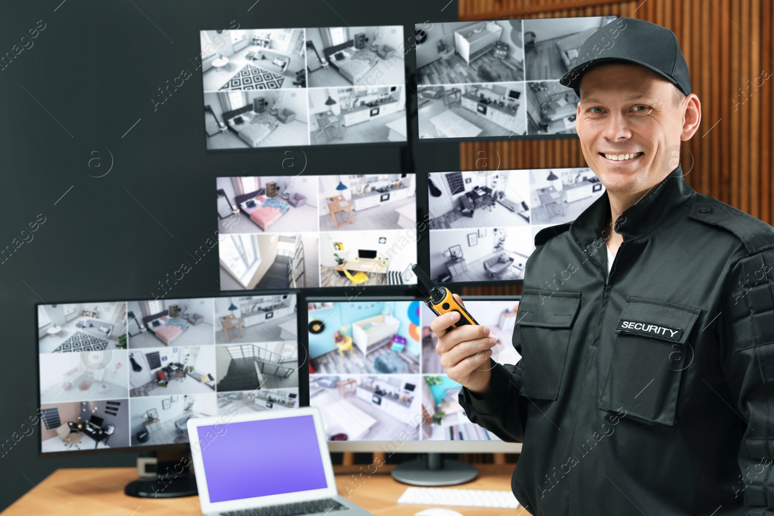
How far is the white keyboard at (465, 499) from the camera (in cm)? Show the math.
Edge pixels: (400, 495), (518, 501)
Real size ≈ 35.5 cm
Size in pixels = √((518 − 400)² + (501 − 495)²) = 118 px
Focal length ≈ 600 px
Depth = focal length × real size / size in pixels = 600 × 35.5 / 118 = 180.5 cm
